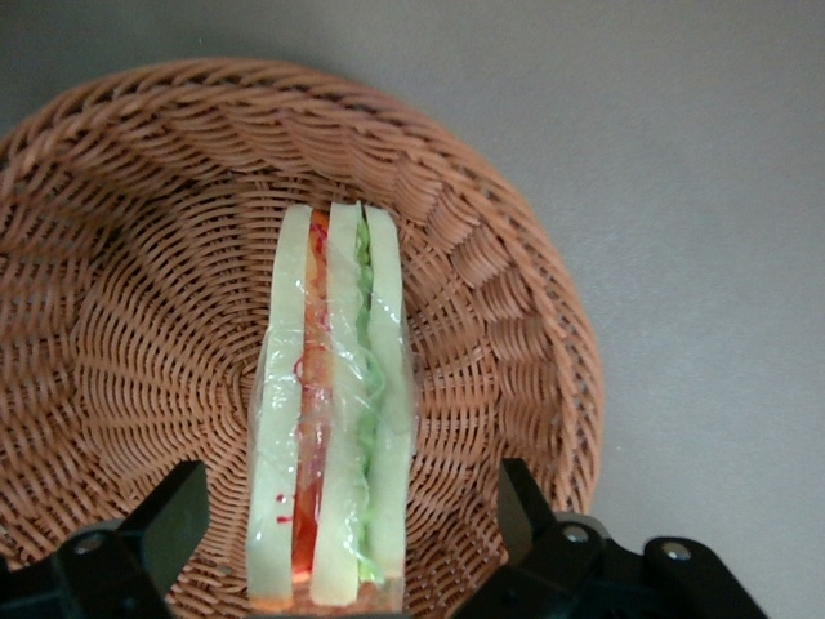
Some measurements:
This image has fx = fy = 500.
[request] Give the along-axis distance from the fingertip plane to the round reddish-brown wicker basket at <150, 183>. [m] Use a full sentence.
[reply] Along where the gripper points, the separation between its tips and the round reddish-brown wicker basket at <150, 183> is 0.077 meters.
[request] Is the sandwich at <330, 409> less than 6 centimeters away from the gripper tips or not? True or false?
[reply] true
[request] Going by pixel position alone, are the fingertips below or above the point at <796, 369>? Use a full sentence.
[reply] In the frame, the fingertips are below the point at <796, 369>.
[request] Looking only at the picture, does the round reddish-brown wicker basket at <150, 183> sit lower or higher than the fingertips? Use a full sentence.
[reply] The round reddish-brown wicker basket at <150, 183> is higher in the picture.
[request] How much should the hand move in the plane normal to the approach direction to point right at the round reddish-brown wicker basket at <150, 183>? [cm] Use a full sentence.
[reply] In the gripper's frame, pointing the fingers straight at the round reddish-brown wicker basket at <150, 183> calls for a shift of 10.6 centimeters to the left and 10.0 centimeters up.
